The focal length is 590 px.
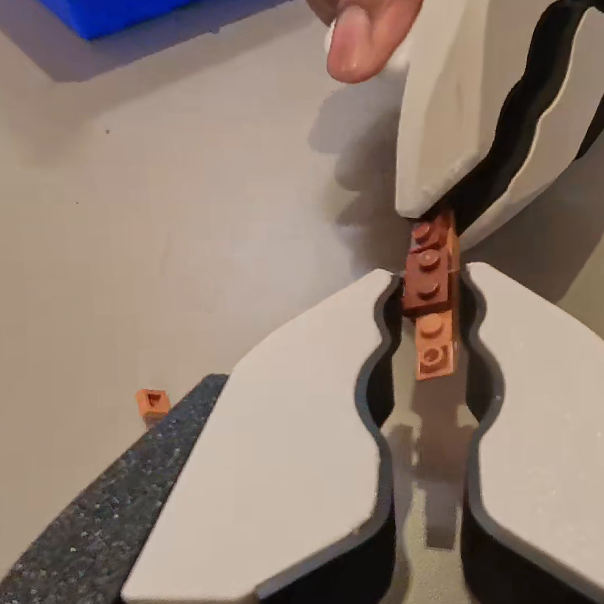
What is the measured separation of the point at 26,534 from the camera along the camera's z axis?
0.574ft

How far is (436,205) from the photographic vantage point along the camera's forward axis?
14.1 cm

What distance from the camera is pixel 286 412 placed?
0.294ft

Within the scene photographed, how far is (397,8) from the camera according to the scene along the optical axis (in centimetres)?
14.2

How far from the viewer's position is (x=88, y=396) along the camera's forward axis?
199 millimetres

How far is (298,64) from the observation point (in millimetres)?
295

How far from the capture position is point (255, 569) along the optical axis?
68 mm

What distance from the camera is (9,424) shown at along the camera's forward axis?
0.643ft

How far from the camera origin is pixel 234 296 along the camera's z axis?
0.707 feet
